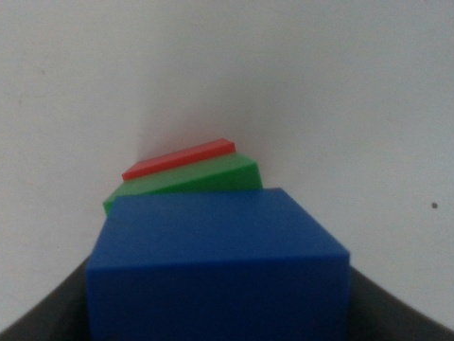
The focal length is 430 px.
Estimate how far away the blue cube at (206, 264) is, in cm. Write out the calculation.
Physical size ≈ 5.9 cm
Opposite edges: (87, 264), (349, 264)
Size in pixels = 349 - 87 = 262 px
Depth = focal length * physical size / size in pixels = 430 * 5.9 / 262 = 9.7 cm
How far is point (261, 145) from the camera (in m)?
0.237
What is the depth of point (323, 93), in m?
0.235
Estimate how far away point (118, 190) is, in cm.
18.8
